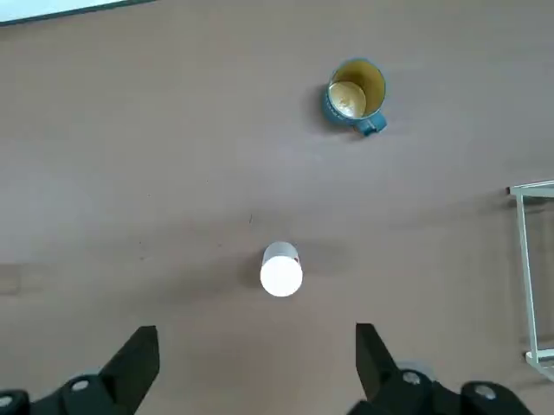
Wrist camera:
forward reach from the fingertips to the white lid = 28 cm
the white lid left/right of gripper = right
